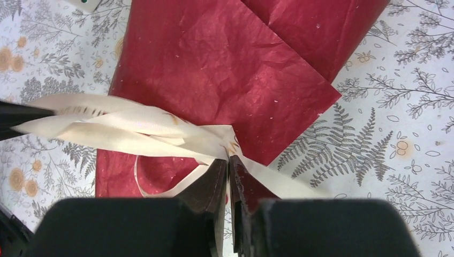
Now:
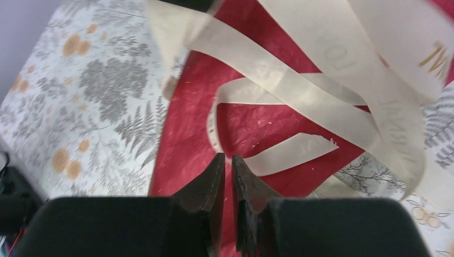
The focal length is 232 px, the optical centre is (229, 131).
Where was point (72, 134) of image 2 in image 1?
[23, 154]
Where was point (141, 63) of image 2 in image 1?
[77, 84]
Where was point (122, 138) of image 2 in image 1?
[71, 159]
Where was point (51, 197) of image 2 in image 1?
[15, 214]
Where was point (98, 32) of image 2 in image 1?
[29, 46]
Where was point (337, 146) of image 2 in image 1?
hidden
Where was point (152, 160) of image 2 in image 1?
hidden
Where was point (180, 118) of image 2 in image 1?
[109, 157]
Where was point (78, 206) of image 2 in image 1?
on the gripper
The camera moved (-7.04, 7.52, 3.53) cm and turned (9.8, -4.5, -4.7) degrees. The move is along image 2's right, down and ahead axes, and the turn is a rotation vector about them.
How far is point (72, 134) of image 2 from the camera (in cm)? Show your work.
Same point in image 1: (23, 154)
Lens distortion: small
Corrected for the turn = (23, 154) rotated by (-9.8, 4.5, 4.7) degrees = (46, 176)
Parallax in y = 176 − 134 = 42 px
Pixels from centre = 176 − 131 = 45 px
Depth = (focal length × move down − pixels from centre × move ahead) ÷ parallax = (232 × 7.52 − 45 × 3.53) ÷ 42 = (1744.64 − 158.85) ÷ 42 = 1585.79 ÷ 42 = 37.8 cm
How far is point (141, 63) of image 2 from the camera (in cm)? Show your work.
Same point in image 1: (77, 84)
Lens distortion: small
Corrected for the turn = (77, 84) rotated by (-9.8, 4.5, 4.7) degrees = (107, 115)
Parallax in y = 115 − 63 = 52 px
Pixels from centre = 115 − 131 = -16 px
Depth = (focal length × move down − pixels from centre × move ahead) ÷ parallax = (232 × 7.52 − (-16) × 3.53) ÷ 52 = (1744.64 − (-56.48)) ÷ 52 = 1801.12 ÷ 52 = 34.6 cm
